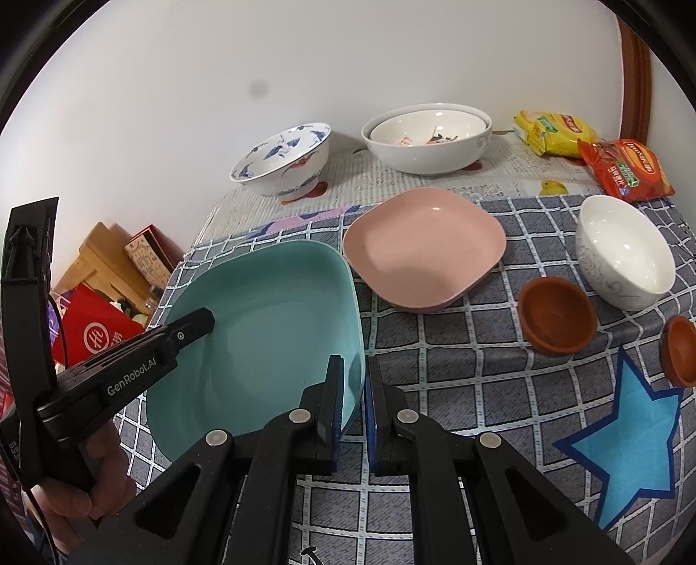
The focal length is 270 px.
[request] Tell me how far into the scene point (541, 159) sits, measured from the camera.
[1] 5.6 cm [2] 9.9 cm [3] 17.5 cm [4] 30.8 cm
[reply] [4] 30.8 cm
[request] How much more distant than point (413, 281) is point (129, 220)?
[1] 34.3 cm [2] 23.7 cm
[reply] [1] 34.3 cm
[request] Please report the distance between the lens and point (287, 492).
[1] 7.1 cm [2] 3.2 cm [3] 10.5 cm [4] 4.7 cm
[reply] [4] 4.7 cm
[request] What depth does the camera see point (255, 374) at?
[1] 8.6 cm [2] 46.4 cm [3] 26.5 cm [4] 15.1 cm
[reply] [4] 15.1 cm
